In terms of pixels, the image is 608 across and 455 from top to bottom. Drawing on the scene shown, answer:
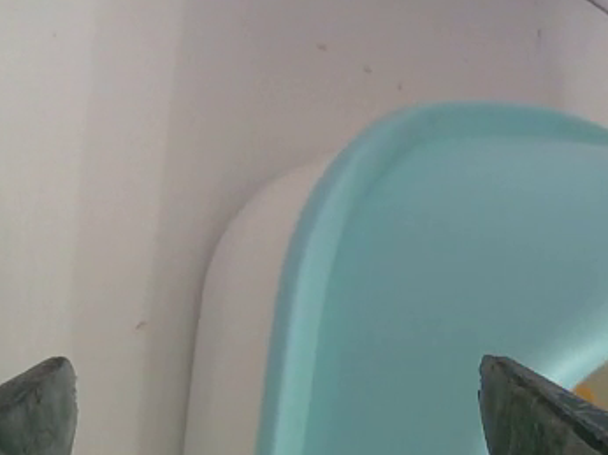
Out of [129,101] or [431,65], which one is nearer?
[129,101]

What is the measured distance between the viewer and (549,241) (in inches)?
7.66

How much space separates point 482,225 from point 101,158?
0.149 m

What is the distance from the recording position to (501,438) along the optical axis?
134mm

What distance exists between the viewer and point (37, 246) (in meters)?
0.253

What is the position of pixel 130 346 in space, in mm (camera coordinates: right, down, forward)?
(-72, 50, 280)

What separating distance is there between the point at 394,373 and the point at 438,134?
89 mm

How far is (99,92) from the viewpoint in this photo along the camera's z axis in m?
0.267

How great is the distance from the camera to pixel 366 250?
22.0cm

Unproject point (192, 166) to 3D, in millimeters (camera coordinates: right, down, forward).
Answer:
(-48, -26, 296)

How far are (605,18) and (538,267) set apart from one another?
39.9 cm

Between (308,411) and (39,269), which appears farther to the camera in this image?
(39,269)

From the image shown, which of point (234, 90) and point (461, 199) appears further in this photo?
point (234, 90)

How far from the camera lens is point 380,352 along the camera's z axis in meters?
0.207

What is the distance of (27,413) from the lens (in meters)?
0.117

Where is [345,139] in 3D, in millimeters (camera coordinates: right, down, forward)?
(21, -44, 355)

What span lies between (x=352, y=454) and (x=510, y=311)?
66 millimetres

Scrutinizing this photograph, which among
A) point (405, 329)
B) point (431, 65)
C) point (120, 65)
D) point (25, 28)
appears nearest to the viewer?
point (405, 329)

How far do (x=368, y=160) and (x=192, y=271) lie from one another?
0.106 metres

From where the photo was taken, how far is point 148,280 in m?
0.284

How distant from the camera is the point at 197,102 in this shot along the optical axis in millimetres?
296

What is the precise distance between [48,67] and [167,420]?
0.153 m

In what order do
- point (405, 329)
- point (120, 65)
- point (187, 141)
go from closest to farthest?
point (405, 329), point (120, 65), point (187, 141)
